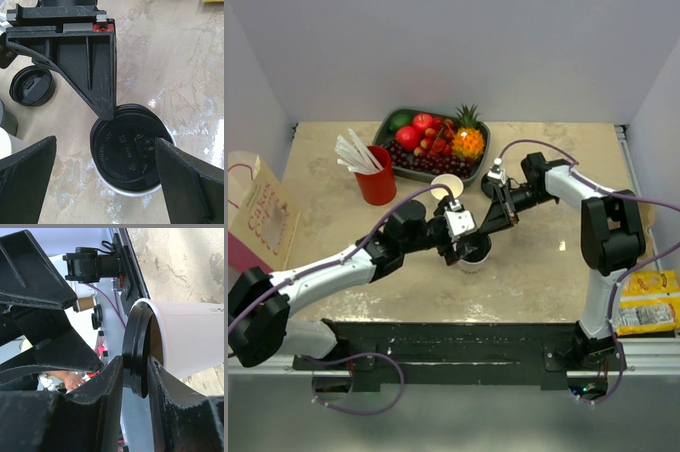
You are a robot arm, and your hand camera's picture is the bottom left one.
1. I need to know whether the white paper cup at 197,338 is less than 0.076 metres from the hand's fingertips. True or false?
true
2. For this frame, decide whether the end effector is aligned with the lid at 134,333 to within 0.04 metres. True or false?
true
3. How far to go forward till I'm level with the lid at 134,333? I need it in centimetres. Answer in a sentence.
The fingertips would draw even with the lid at 134,333 after a forward move of 1.2 centimetres.
